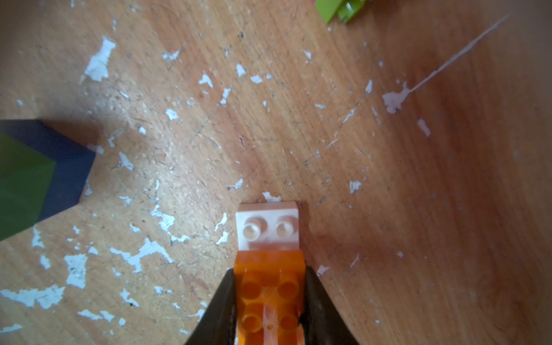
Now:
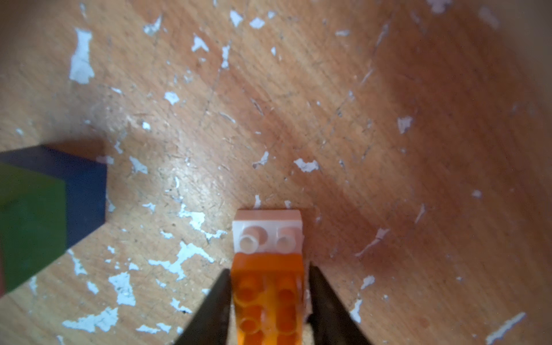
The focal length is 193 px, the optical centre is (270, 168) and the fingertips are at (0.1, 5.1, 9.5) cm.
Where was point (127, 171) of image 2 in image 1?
[113, 164]
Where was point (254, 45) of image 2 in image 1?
[250, 94]
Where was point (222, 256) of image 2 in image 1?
[181, 259]
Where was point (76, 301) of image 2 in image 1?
[23, 272]
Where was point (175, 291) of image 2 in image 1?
[128, 283]
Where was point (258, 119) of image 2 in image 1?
[240, 151]
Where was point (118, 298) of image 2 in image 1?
[68, 278]
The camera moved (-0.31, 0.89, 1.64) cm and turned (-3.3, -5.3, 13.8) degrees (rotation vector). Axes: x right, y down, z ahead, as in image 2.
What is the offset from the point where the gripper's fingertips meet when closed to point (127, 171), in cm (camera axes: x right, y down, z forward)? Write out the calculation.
In image 1: (113, 164)
Lens distortion: small
With the camera's turn undone = (113, 164) rotated by (3.3, 5.3, -13.8) degrees = (143, 187)
Disparity in x = 143 - 127 = 16 px
Pixels from centre = 143 - 270 = -127 px
Depth = (focal length · move right - pixels from centre · move ahead) / disparity = (193 · (-0.31) - (-127) · 1.64) / 16 = (-59.83 - (-208.28)) / 16 = 148.45 / 16 = 9.3 cm
Right of the camera = (x - centre x) · depth / focal length = (127 - 270) · 9.3 / 193 = -6.9 cm
Down from the camera = (y - centre y) · depth / focal length = (171 - 168) · 9.3 / 193 = 0.1 cm
Offset = (right, down, depth) - fingertips = (-6.9, 0.1, 9.3) - (0.1, 5.1, 9.5) = (-7.0, -5.0, -0.2) cm
Between the fingers? no
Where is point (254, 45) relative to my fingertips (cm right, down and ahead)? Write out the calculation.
In image 1: (250, 94)
Lens distortion: small
With the camera's turn undone = (250, 94) rotated by (3.3, 5.3, -13.8) degrees = (249, 87)
Disparity in y = 87 - 45 = 42 px
Pixels from centre = 87 - 168 = -81 px
Depth = (focal length · move down - pixels from centre · move ahead) / disparity = (193 · 0.89 - (-81) · 1.64) / 42 = (171.77 - (-132.84)) / 42 = 304.61 / 42 = 7.3 cm
Right of the camera ≈ -0.6 cm
Down from the camera ≈ -4.3 cm
Offset = (right, down, depth) - fingertips = (-0.6, -4.3, 7.3) - (0.1, 5.1, 9.5) = (-0.7, -9.4, -2.2) cm
Between the fingers? no
